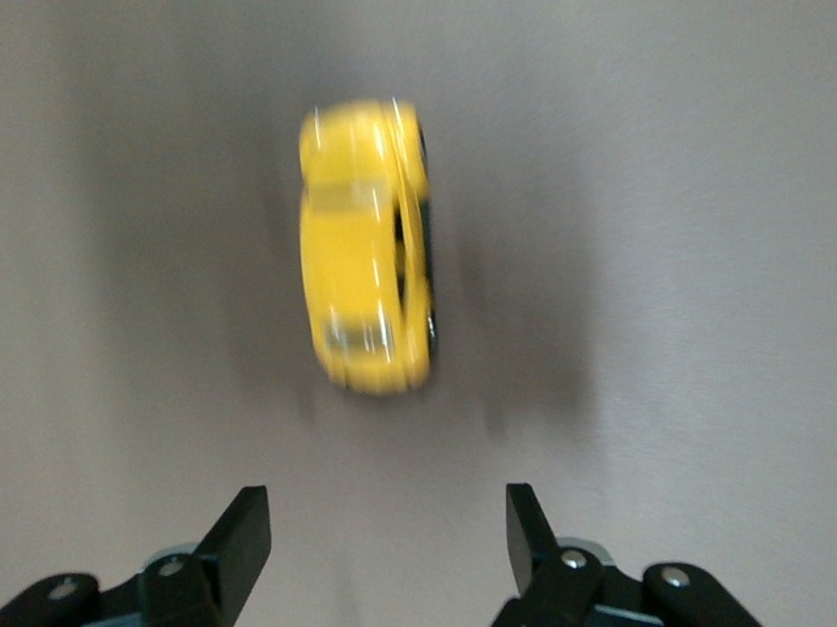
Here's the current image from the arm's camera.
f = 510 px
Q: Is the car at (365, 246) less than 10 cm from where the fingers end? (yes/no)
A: Yes
